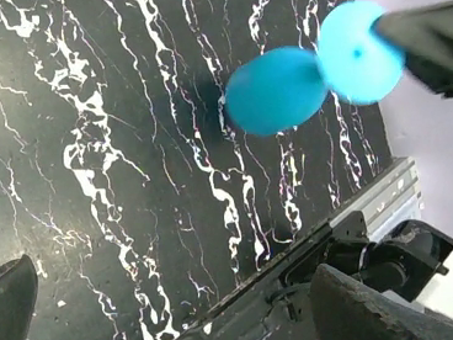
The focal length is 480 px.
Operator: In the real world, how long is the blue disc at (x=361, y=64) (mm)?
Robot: It measures roughly 76 mm.
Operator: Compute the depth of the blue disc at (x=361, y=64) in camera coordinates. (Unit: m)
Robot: About 0.361 m.
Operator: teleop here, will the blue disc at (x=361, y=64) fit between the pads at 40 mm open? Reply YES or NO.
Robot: NO.
